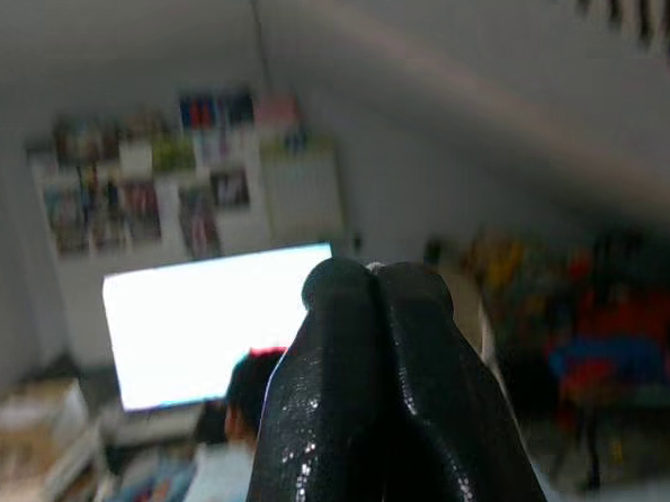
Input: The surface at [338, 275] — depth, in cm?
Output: 8.8
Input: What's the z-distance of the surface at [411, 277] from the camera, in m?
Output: 0.087
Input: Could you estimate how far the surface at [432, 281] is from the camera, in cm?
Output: 8.7
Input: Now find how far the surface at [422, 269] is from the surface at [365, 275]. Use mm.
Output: 11
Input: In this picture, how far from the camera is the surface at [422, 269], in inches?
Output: 3.5
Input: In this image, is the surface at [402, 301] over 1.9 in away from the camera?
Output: yes
